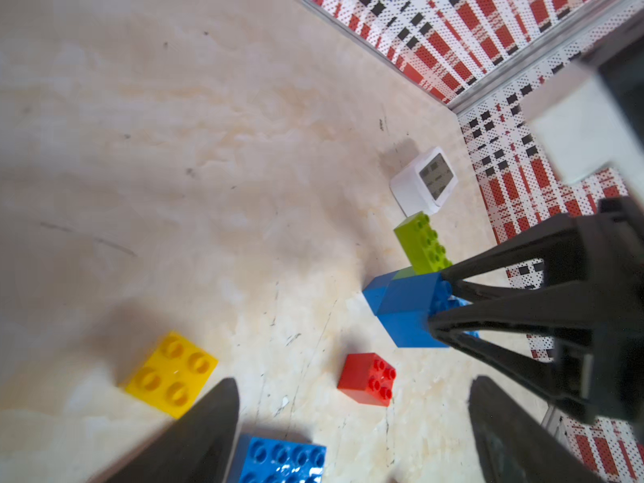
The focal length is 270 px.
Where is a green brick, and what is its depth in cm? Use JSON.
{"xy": [418, 237], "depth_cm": 24.5}
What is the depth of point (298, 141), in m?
0.31
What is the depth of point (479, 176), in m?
0.75
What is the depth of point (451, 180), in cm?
45.8
